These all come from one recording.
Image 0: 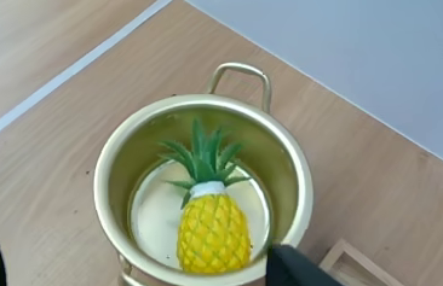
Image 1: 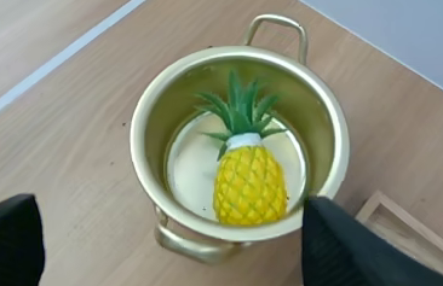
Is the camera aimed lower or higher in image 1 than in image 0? Lower.
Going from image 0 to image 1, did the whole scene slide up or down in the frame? Up.
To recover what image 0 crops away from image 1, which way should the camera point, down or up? Down.
